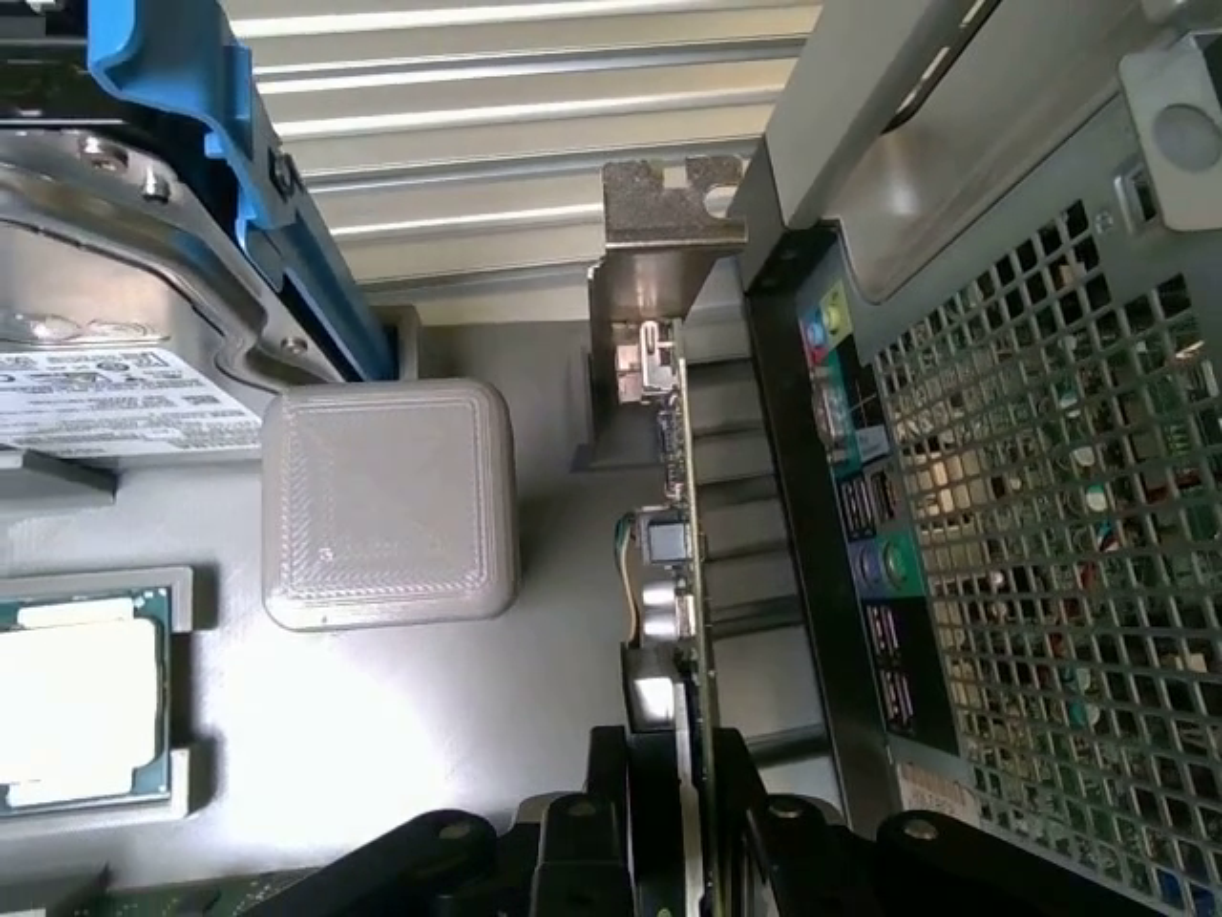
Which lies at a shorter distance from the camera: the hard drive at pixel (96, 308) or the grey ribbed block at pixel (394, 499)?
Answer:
the grey ribbed block
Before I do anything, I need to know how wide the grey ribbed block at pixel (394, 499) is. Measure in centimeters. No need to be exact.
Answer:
about 3cm
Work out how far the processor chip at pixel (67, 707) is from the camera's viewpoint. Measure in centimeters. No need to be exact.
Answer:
about 19cm
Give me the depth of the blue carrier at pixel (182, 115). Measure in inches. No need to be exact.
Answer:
about 3in
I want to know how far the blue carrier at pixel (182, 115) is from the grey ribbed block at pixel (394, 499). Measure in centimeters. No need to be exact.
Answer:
about 5cm
